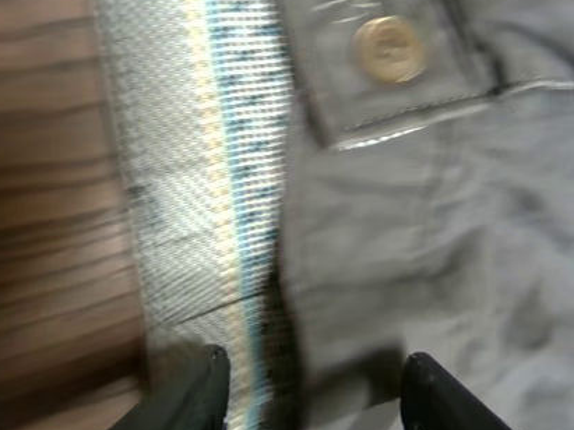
Euclidean distance the point at (154, 164) to the point at (4, 300) (mm) ... 39
closer one (the point at (264, 151), the point at (534, 211)) ... point at (264, 151)
z offset the point at (546, 229) from the point at (154, 164) (mm) ... 36
sensor-to-point at (355, 184) distance (mm) ... 115
the point at (355, 184) to the point at (534, 211) dist (mm) ... 63
